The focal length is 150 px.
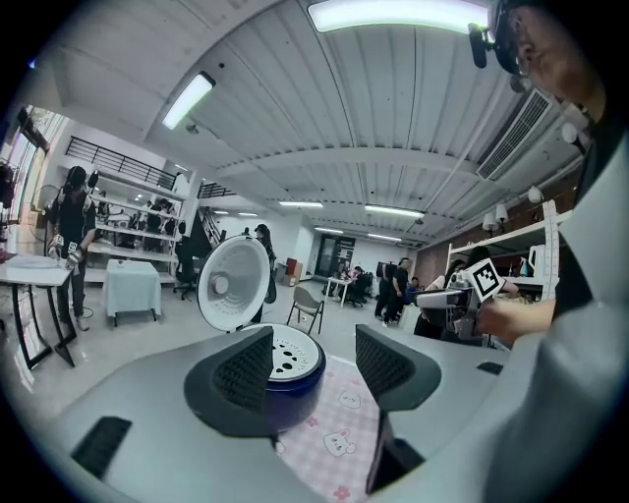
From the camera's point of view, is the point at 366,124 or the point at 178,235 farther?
the point at 178,235

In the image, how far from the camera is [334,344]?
2155mm

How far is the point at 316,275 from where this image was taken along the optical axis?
209.96 inches

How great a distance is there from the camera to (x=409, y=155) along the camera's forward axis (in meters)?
1.574

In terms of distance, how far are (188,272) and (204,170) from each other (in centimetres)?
246.5

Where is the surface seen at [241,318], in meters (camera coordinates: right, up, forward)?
(-0.217, -0.193, 0.404)

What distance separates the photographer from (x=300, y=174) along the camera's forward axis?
9.604 ft

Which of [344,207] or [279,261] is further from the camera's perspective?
[279,261]

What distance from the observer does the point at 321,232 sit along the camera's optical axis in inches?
212.82

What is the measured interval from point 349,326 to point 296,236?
3.200 m

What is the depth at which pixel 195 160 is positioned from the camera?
2.542 metres

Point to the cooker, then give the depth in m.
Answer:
[286, 378], 0.245 m

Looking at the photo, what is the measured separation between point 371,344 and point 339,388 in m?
0.604

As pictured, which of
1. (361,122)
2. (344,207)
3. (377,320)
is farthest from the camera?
(344,207)

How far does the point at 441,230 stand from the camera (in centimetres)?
378.2

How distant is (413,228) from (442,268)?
1.623 metres

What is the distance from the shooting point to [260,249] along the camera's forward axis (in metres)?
0.453

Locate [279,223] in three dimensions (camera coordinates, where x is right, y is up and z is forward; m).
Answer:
(-1.168, 1.081, 5.000)
